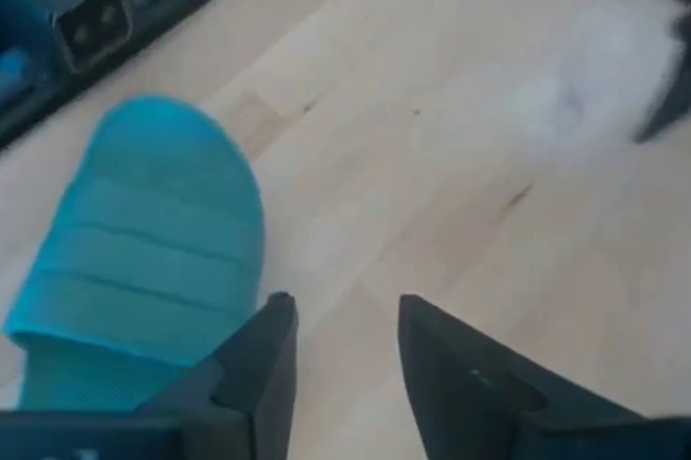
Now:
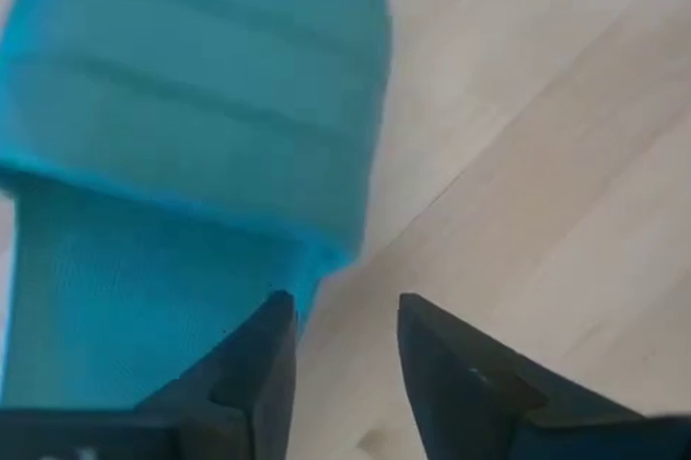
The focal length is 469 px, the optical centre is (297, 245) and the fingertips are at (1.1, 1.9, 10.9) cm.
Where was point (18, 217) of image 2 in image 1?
[27, 357]
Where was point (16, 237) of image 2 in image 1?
[26, 368]
